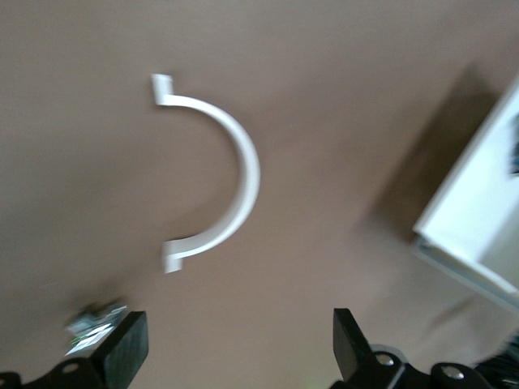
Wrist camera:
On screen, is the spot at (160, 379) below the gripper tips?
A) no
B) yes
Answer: B
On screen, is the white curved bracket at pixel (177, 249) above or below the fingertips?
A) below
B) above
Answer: B
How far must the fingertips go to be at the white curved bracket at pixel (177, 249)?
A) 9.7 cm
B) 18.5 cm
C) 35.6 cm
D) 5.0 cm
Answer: B
